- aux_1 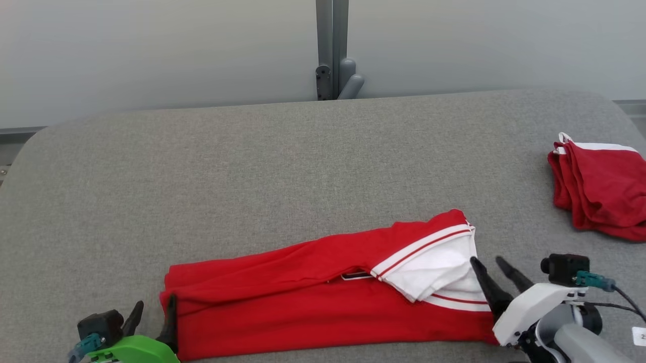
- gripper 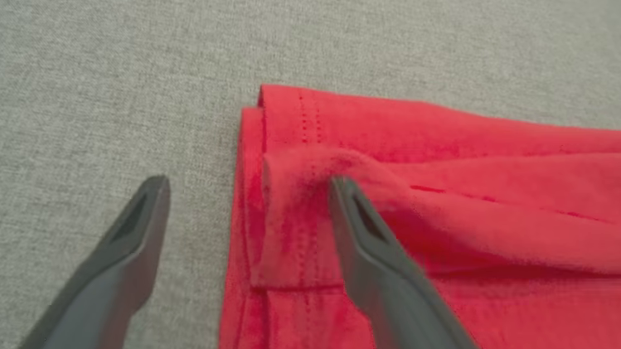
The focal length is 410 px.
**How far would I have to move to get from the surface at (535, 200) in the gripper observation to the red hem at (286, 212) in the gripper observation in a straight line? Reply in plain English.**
The red hem at (286, 212) in the gripper observation lies at a distance from the surface at (535, 200) in the gripper observation of about 83 millimetres.

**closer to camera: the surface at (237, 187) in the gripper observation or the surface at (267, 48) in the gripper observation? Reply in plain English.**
Between the surface at (237, 187) in the gripper observation and the surface at (267, 48) in the gripper observation, the one that comes first in depth is the surface at (237, 187) in the gripper observation.

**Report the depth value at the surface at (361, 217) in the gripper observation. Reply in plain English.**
The surface at (361, 217) in the gripper observation appears at a camera distance of 91 millimetres.

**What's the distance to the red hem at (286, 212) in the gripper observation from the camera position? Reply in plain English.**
The red hem at (286, 212) in the gripper observation appears at a camera distance of 106 millimetres.

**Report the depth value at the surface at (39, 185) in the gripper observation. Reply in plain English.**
The camera is separated from the surface at (39, 185) in the gripper observation by 115 millimetres.

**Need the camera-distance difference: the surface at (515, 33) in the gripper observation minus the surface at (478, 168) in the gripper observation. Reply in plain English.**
How much farther the surface at (515, 33) in the gripper observation is than the surface at (478, 168) in the gripper observation from the camera: 108 millimetres.

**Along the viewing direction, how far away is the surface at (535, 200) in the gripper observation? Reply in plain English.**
Looking through the camera, the surface at (535, 200) in the gripper observation is about 140 millimetres away.

